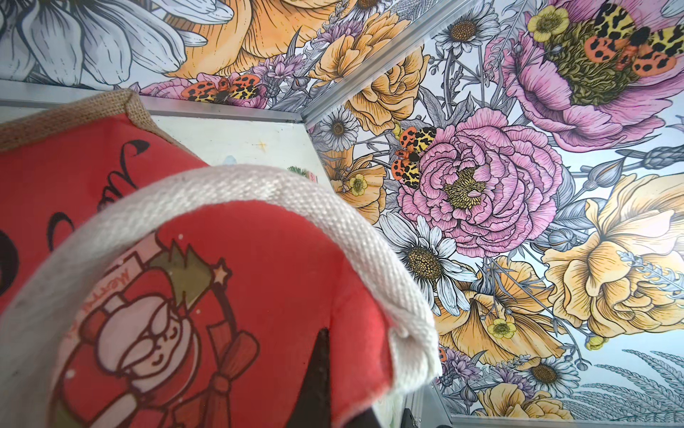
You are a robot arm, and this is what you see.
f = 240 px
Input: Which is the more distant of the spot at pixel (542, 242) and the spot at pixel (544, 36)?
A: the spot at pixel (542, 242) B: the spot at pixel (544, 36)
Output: A
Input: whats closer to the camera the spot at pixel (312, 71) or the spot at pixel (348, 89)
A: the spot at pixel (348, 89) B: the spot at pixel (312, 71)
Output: B
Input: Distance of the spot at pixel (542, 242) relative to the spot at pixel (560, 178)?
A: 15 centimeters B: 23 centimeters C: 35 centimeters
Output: A
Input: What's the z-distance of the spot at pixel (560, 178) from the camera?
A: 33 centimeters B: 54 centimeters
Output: B
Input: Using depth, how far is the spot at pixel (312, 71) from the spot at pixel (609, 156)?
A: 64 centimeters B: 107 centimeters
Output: A
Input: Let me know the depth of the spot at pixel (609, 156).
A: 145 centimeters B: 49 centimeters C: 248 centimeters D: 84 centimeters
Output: B
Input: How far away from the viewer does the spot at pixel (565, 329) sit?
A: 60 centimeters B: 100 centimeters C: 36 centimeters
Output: A
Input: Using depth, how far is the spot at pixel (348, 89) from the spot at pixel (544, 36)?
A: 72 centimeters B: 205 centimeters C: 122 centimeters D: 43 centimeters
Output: D
